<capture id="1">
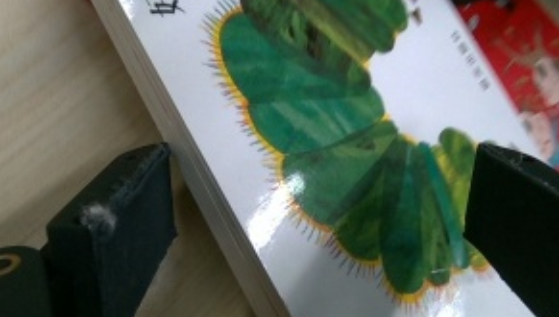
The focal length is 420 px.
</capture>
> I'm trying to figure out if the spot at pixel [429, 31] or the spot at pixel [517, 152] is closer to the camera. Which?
The spot at pixel [517, 152]
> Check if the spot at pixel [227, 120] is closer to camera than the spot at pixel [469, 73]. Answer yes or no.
Yes
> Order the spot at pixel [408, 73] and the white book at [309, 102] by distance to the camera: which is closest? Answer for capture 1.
The white book at [309, 102]
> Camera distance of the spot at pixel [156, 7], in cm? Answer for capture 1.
Approximately 9.0cm
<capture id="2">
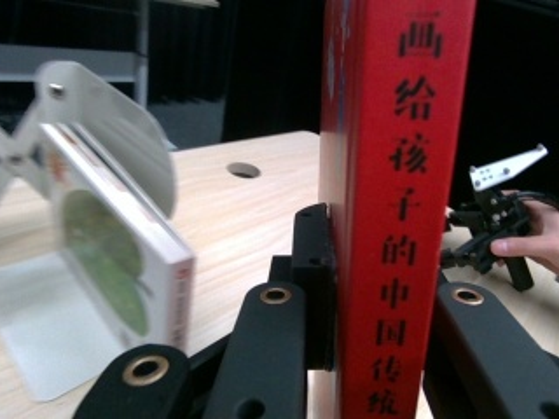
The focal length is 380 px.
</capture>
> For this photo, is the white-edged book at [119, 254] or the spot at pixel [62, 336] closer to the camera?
The white-edged book at [119, 254]
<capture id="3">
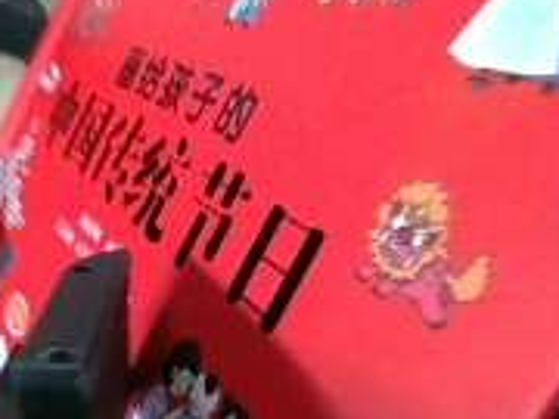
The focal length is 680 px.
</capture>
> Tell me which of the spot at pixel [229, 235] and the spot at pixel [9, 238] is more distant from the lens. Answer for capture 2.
The spot at pixel [229, 235]
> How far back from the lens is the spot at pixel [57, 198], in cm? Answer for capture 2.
Approximately 31.0cm
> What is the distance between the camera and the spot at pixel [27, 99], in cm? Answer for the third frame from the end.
Approximately 10.8cm
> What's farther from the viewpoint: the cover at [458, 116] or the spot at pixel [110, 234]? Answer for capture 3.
The spot at pixel [110, 234]
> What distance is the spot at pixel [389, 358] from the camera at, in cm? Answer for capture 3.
Approximately 7.1cm
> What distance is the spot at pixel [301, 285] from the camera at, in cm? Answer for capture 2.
Approximately 8.0cm
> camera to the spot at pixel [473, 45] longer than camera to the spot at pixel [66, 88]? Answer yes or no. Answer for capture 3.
No
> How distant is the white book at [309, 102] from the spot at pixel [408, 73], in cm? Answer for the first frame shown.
Approximately 5.3cm
